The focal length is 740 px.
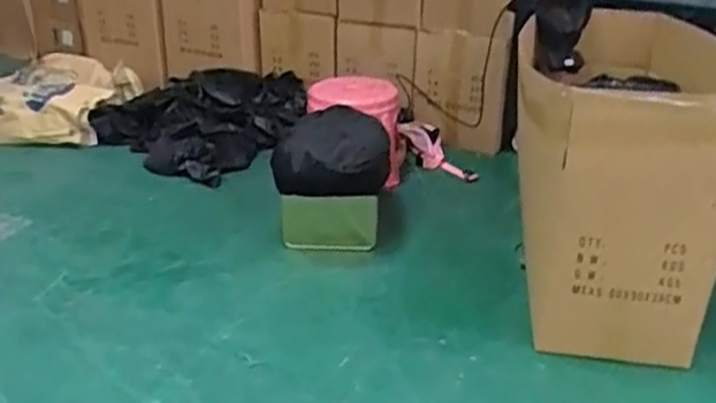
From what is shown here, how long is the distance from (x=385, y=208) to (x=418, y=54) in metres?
0.535

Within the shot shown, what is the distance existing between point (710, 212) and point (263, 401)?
33.49 inches

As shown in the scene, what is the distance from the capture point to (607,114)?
1264 mm

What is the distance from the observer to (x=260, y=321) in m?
1.538

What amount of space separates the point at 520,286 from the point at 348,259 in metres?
0.409

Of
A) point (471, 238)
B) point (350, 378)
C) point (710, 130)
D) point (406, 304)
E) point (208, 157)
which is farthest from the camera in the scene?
point (208, 157)

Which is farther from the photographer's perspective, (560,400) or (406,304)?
(406,304)

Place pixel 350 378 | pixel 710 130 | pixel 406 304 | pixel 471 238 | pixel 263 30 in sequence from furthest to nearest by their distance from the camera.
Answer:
pixel 263 30
pixel 471 238
pixel 406 304
pixel 350 378
pixel 710 130

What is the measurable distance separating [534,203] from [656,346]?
36.5 centimetres

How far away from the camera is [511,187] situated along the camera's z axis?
6.625 feet

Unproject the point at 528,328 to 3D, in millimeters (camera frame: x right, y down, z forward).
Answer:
(350, 260, 1522)

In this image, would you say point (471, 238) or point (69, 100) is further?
point (69, 100)

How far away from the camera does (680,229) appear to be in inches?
52.22

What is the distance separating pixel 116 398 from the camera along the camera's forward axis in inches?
53.93

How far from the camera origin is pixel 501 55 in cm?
208.9

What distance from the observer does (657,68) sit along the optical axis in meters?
1.834

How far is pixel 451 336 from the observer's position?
1519 millimetres

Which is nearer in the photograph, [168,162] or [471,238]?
[471,238]

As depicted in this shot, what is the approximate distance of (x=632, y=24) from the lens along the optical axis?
178.6 cm

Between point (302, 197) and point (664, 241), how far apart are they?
79.3 centimetres

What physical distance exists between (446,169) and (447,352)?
2.883ft

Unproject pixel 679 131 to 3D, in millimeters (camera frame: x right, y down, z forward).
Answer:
(547, -118, 1264)

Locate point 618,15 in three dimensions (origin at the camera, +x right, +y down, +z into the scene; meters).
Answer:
(0.635, -0.453, 1.811)
